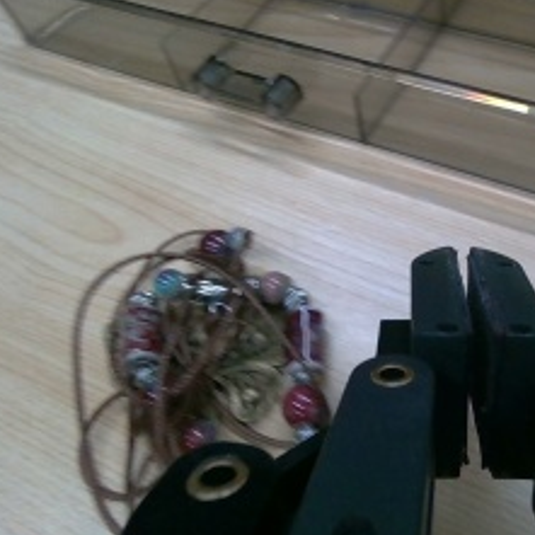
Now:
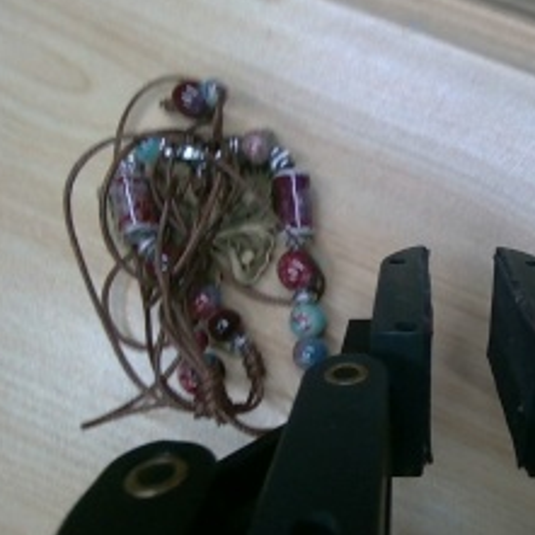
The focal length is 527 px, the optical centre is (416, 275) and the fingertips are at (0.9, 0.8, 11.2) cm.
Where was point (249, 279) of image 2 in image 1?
[249, 417]
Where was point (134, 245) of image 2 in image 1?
[131, 375]
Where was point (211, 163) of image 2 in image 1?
[227, 296]
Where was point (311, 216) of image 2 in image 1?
[321, 353]
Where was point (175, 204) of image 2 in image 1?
[183, 337]
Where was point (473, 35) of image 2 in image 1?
[478, 204]
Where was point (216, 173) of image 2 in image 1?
[231, 308]
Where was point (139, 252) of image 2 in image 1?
[135, 383]
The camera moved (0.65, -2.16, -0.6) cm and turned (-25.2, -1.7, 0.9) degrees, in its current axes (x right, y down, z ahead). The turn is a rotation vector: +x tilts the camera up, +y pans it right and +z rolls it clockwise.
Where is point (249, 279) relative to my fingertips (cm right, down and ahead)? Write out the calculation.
Same point in image 1: (249, 417)
Lens distortion: small
Corrected for the turn = (249, 417) rotated by (25.2, 1.7, -0.9) degrees = (270, 183)
Disparity in y = 183 - 279 = -96 px
Pixels from centre = 183 - 275 = -92 px
Depth = (focal length × move down - pixels from centre × move ahead) / disparity = (527 × (-2.16) - (-92) × (-0.6)) / (-96) = (-1138.32 - 55.2) / (-96) = -1193.52 / (-96) = 12.4 cm
Right of the camera = (x - centre x) × depth / focal length = (249 - 416) × 12.4 / 527 = -3.9 cm
Down from the camera = (y - centre y) × depth / focal length = (279 - 275) × 12.4 / 527 = 0.1 cm
From the fingertips = (right, down, depth) - fingertips = (-3.9, 0.1, 12.4) - (0.9, 0.8, 11.2) = (-4.8, -0.7, 1.2) cm
Between the fingers? maybe
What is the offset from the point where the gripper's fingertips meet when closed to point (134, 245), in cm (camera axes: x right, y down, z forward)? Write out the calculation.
Same point in image 1: (131, 375)
Lens distortion: small
Corrected for the turn = (131, 375) rotated by (25.2, 1.7, -0.9) degrees = (147, 144)
Disparity in y = 144 - 245 = -101 px
Pixels from centre = 144 - 275 = -131 px
Depth = (focal length × move down - pixels from centre × move ahead) / disparity = (527 × (-2.16) - (-131) × (-0.6)) / (-101) = (-1138.32 - 78.6) / (-101) = -1216.92 / (-101) = 12.0 cm
Right of the camera = (x - centre x) × depth / focal length = (134 - 416) × 12.0 / 527 = -6.4 cm
Down from the camera = (y - centre y) × depth / focal length = (245 - 275) × 12.0 / 527 = -0.7 cm
From the fingertips = (right, down, depth) - fingertips = (-6.4, -0.7, 12.0) - (0.9, 0.8, 11.2) = (-7.3, -1.5, 0.8) cm
Between the fingers? no
